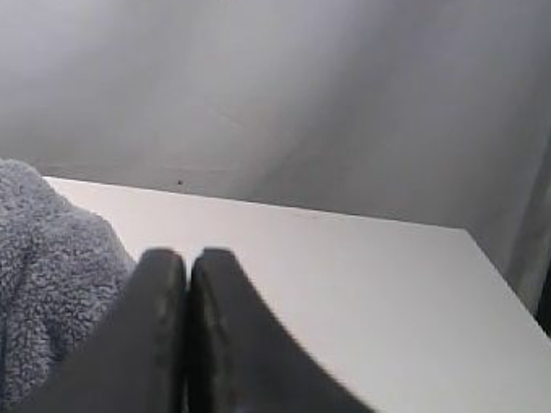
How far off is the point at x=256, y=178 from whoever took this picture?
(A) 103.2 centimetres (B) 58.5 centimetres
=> (A)
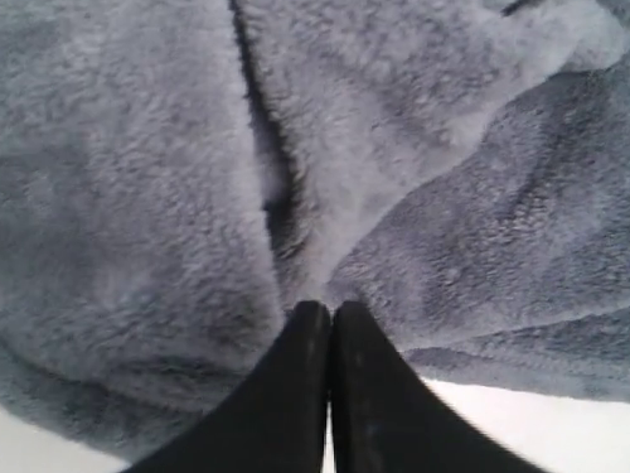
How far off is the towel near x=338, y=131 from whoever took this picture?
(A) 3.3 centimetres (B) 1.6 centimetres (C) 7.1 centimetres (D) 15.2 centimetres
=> (D)
